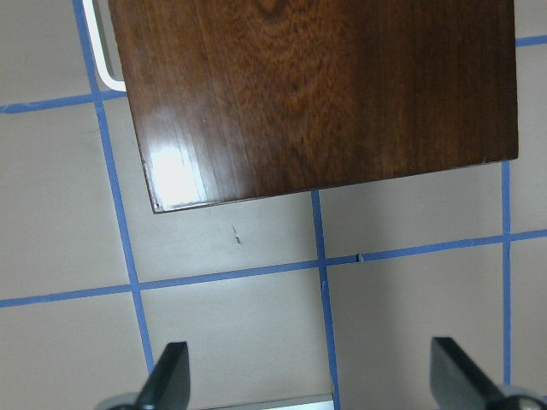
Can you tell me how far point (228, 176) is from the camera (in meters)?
0.280

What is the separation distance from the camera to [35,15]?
0.438 m

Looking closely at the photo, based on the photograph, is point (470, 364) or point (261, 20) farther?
point (261, 20)

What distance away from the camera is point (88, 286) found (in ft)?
1.691

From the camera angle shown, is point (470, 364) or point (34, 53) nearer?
point (470, 364)

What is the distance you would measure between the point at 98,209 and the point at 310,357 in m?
0.340

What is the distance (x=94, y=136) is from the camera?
0.472 meters

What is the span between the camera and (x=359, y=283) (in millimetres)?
528

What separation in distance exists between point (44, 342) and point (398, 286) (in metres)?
0.478

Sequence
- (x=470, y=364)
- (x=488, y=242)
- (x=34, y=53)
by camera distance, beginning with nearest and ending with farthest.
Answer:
(x=470, y=364) → (x=34, y=53) → (x=488, y=242)

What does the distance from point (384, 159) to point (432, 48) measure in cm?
8.2

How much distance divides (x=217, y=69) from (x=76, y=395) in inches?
20.29

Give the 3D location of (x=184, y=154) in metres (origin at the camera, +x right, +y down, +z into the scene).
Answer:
(-0.067, -0.035, 0.276)

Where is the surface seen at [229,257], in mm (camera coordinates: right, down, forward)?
(-66, 68, 513)

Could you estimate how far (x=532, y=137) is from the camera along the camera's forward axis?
494mm

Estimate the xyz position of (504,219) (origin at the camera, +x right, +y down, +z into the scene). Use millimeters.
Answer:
(291, 20, 518)

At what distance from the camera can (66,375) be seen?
1.790ft

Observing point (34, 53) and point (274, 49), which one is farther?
point (34, 53)

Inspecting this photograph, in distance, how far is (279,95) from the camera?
273mm

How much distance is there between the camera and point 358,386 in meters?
0.566

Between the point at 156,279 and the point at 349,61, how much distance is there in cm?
37.4

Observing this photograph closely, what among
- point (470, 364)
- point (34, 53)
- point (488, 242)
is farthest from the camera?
point (488, 242)

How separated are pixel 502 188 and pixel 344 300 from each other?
248 mm
